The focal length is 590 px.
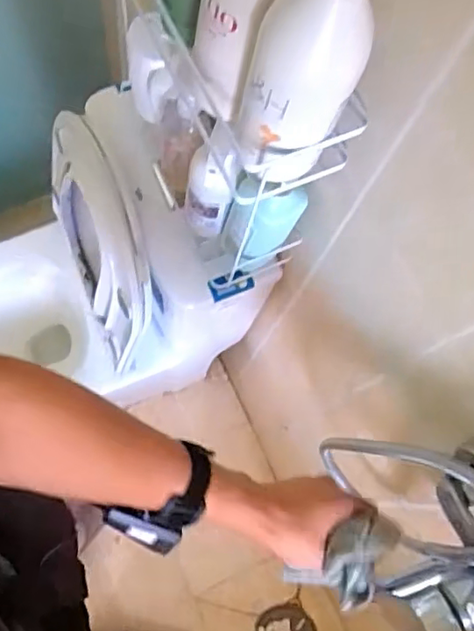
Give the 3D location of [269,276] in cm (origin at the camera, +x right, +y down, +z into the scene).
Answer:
(4.2, -5.5, 80.1)

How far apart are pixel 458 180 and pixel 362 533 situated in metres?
0.319

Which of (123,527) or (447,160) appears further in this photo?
(123,527)

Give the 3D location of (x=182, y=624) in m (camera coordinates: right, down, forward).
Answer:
(-0.133, 0.723, 1.454)

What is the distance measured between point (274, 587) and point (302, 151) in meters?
1.304

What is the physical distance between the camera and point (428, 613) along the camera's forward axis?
1.667ft

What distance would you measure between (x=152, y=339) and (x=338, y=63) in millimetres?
782

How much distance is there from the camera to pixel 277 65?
39.0 cm

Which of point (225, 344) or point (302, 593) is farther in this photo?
point (302, 593)

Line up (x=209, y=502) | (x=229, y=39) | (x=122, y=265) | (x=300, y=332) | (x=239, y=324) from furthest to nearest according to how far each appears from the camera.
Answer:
1. (x=239, y=324)
2. (x=300, y=332)
3. (x=122, y=265)
4. (x=209, y=502)
5. (x=229, y=39)

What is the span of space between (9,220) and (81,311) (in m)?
0.349

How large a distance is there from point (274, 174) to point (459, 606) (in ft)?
1.228

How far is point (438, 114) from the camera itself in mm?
422

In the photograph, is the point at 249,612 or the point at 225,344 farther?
the point at 249,612

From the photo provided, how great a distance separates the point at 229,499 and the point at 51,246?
0.849 meters

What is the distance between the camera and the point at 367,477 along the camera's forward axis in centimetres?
86.7

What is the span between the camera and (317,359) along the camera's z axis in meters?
0.936

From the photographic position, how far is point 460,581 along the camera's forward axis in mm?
521

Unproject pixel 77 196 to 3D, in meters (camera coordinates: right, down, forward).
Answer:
(-0.236, -0.177, 0.843)

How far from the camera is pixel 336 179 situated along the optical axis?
617 millimetres

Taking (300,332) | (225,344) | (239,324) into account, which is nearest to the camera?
(300,332)

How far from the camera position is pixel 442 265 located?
49.6 centimetres

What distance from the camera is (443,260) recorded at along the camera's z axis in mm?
492
